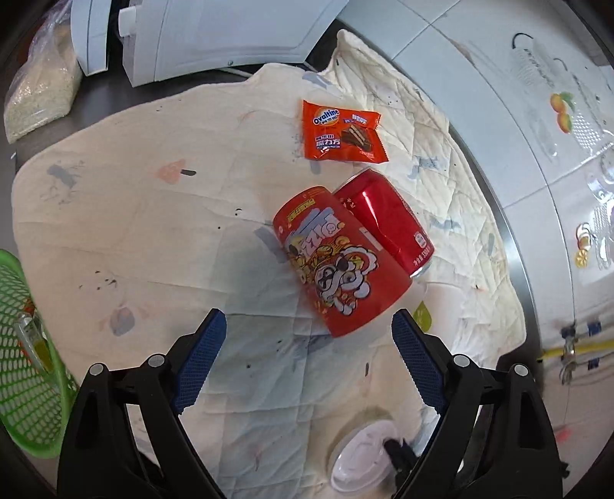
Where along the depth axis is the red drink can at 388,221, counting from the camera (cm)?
20.5 centimeters

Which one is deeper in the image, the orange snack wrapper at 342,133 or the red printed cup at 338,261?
The orange snack wrapper

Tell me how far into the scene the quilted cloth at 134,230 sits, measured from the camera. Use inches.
5.7 inches

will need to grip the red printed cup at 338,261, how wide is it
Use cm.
6.2 centimeters

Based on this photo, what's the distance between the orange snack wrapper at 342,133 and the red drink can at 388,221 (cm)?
12.6 centimeters

